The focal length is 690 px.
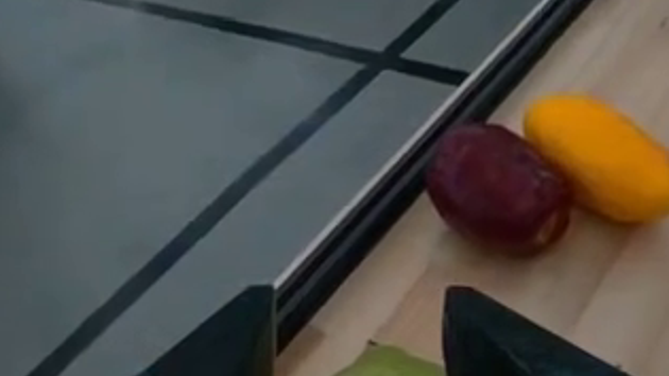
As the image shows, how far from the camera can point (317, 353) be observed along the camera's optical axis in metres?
0.390

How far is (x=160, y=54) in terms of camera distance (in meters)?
2.552

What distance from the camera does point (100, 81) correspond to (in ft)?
8.190

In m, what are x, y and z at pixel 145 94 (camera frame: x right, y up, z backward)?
(-0.655, 0.322, -2.355)

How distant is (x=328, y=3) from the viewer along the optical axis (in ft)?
8.386

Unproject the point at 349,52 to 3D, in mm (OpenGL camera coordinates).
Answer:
(45, 443, -2263)

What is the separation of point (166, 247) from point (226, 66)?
0.855 metres

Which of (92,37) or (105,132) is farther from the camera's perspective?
(92,37)

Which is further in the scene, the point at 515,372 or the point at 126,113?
the point at 126,113

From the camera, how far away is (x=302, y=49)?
7.698ft

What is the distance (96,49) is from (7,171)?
0.727m

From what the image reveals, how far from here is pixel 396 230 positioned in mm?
447

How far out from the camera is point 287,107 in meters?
2.106

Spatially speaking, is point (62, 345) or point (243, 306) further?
point (62, 345)

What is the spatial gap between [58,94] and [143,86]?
1.171 ft

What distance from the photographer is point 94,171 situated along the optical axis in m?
2.072

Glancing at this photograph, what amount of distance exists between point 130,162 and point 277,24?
31.73 inches
